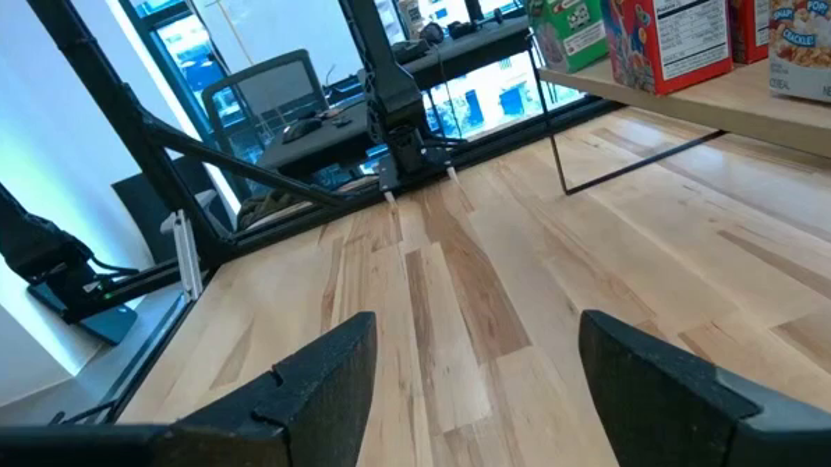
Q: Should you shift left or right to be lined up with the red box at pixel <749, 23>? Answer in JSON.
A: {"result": "right"}
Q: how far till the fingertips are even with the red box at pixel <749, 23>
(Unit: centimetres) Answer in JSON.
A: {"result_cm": 17.8}
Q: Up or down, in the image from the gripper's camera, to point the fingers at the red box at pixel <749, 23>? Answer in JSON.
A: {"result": "up"}
